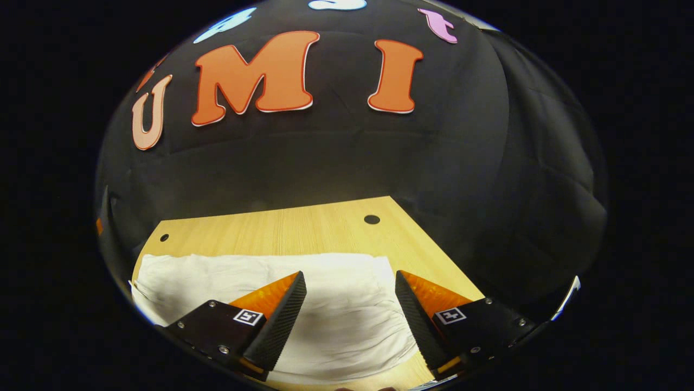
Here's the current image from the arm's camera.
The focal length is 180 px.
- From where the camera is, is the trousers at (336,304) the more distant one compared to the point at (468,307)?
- Yep.
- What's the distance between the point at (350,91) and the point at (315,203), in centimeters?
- About 44.9 cm.
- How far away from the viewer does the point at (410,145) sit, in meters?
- About 0.606 m.
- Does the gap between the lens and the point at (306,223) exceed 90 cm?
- Nope.
